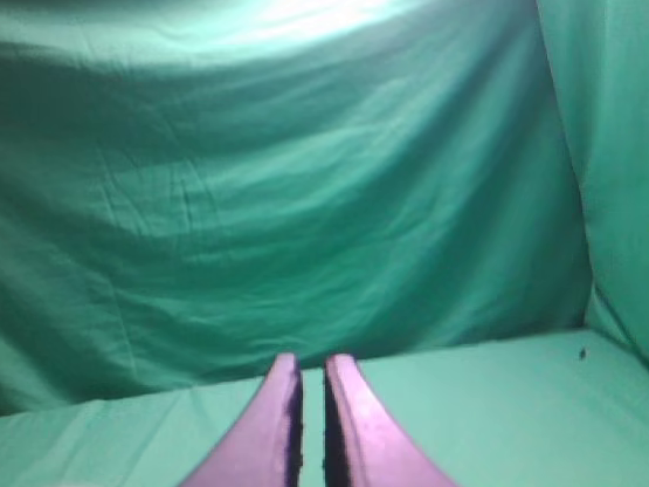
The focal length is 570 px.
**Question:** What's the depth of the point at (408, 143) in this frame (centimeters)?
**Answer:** 65 centimeters

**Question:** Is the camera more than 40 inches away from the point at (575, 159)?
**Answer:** no

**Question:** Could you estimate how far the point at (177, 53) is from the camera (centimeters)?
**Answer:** 62 centimeters

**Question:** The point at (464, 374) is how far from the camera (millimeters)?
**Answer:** 662 millimeters

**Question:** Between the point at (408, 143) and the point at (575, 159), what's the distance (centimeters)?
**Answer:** 19 centimeters

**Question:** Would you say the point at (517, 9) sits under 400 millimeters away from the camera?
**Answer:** no

